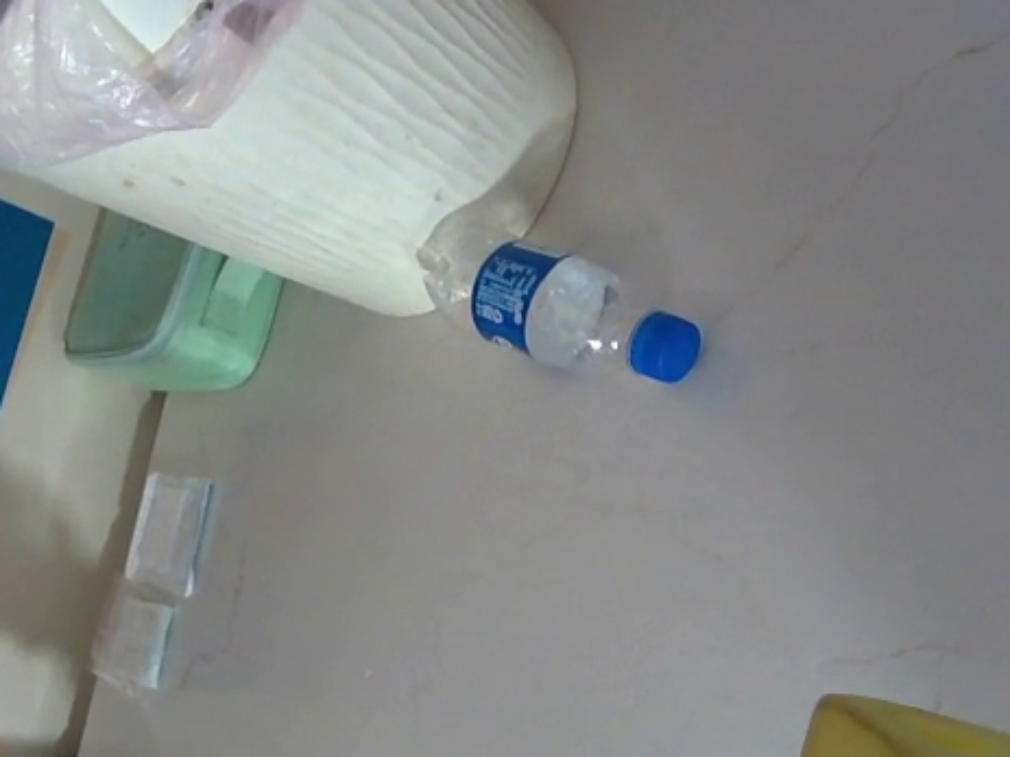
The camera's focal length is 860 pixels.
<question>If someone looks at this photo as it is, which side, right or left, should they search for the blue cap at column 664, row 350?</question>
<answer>Right.</answer>
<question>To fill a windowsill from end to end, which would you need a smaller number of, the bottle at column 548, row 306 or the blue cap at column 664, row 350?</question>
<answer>The bottle.</answer>
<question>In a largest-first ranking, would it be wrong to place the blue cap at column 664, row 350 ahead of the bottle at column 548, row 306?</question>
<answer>Yes.</answer>
